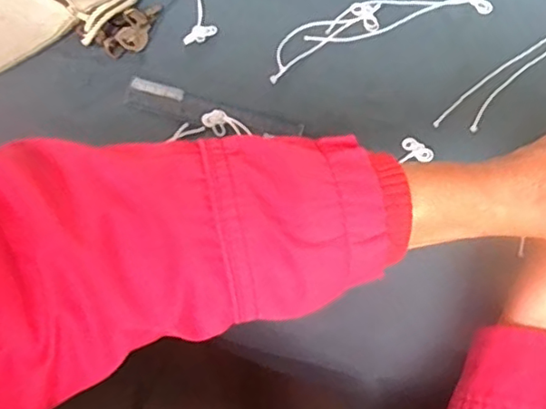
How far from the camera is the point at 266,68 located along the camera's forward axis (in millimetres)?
529

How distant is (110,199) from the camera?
26.2 cm

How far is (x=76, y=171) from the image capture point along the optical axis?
0.894 ft

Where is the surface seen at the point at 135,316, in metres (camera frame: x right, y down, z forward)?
(-0.060, 0.050, 0.267)

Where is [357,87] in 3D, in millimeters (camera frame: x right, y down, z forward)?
(74, -99, 505)

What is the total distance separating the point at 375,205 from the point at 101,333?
13.5 cm

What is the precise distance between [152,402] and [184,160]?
718mm

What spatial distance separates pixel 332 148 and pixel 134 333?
0.126 m

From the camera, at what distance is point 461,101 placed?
1.617 feet

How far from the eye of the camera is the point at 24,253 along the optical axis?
25.0 centimetres

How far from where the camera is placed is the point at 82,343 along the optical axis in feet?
0.878

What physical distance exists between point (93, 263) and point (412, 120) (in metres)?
0.312

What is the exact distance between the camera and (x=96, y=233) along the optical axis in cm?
25.7

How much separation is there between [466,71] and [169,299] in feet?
1.187

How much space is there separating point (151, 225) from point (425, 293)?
228 millimetres

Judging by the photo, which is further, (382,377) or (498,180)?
(382,377)

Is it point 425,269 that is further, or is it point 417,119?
point 417,119

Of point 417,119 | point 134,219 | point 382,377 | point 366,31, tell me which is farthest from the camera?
point 366,31

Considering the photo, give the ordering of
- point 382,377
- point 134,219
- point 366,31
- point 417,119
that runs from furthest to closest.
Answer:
point 366,31 > point 417,119 > point 382,377 > point 134,219

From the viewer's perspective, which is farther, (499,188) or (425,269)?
(425,269)

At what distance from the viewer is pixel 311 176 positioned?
270 millimetres

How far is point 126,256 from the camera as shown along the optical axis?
0.260 m

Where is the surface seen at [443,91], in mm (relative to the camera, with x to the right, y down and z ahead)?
(148, -97, 498)
